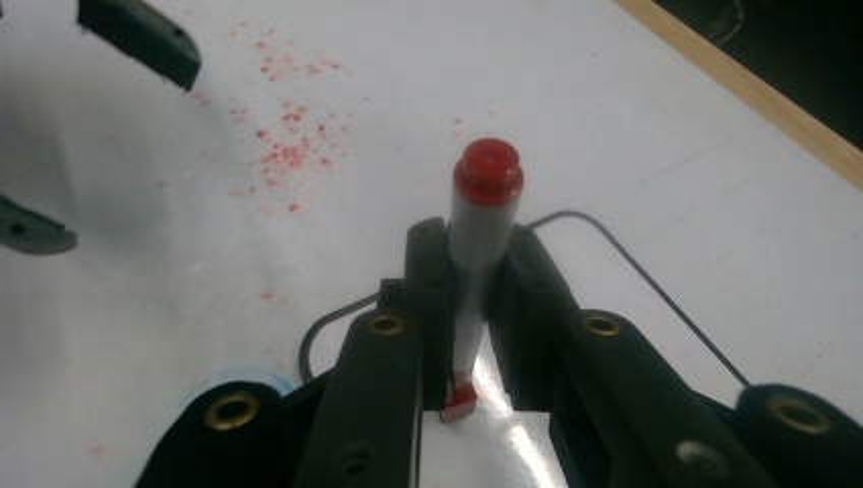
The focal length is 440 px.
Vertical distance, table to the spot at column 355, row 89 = 0.0 cm
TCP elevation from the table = 7.2 cm
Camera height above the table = 16.5 cm
